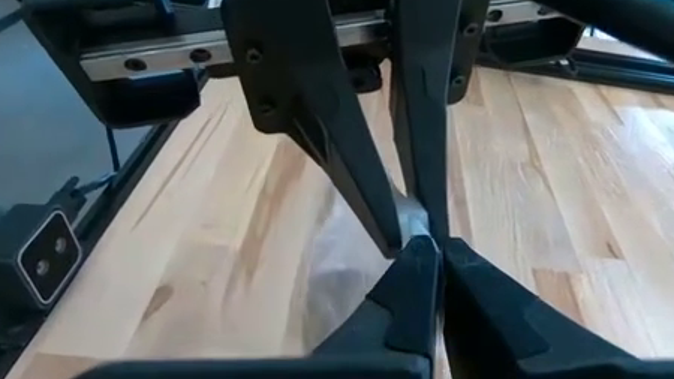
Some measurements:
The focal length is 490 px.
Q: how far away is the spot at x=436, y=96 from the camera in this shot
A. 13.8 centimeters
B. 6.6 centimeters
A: A. 13.8 centimeters
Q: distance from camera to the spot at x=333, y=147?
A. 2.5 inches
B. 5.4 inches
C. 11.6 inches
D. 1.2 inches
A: B. 5.4 inches
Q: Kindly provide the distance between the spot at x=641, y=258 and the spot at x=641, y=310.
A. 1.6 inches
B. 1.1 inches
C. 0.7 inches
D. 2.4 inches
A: D. 2.4 inches
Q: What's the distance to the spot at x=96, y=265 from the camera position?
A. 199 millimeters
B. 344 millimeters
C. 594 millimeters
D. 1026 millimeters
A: B. 344 millimeters
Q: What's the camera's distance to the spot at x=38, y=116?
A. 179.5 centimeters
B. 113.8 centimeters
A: A. 179.5 centimeters
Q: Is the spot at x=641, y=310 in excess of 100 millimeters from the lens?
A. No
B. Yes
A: B. Yes
